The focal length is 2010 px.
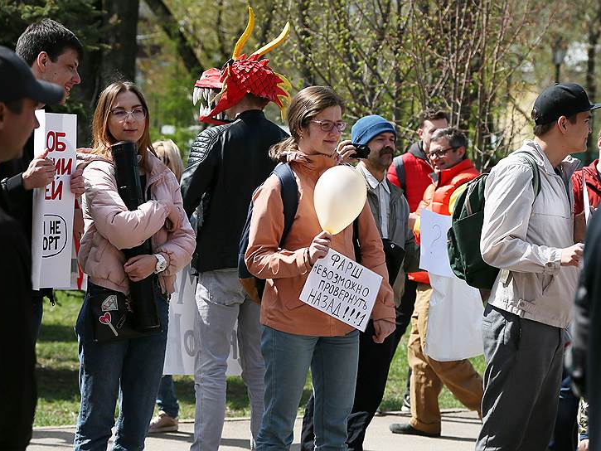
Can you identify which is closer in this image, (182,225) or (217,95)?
(182,225)

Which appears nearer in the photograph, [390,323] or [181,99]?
[390,323]

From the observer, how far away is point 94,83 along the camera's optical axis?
22751 millimetres

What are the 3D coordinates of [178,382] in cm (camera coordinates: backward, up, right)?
(-1941, -151, -117)

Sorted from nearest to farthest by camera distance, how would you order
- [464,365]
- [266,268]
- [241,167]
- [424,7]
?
[266,268], [241,167], [464,365], [424,7]

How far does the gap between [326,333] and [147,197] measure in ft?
3.82

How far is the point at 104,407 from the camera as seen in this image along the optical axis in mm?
9528

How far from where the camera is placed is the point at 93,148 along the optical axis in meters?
10.2

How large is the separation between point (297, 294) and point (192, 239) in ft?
2.64

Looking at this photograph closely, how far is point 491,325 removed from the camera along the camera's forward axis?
393 inches

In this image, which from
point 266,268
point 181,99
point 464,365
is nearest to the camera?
point 266,268

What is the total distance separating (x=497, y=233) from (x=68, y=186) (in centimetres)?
206

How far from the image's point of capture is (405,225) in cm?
1323

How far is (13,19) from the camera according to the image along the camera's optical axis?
17.3 m

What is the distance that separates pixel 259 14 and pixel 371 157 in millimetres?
22676

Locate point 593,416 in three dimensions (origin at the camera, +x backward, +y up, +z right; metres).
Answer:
(-5.66, -0.54, 0.82)

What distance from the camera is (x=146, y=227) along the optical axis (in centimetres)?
962

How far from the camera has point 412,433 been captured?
15108 millimetres

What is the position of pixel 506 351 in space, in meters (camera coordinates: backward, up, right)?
(-9.75, -0.61, 1.00)

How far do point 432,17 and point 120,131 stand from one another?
1180cm

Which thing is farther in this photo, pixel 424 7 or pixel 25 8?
pixel 424 7

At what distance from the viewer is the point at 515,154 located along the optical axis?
32.6 ft

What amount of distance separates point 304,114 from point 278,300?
37.8 inches
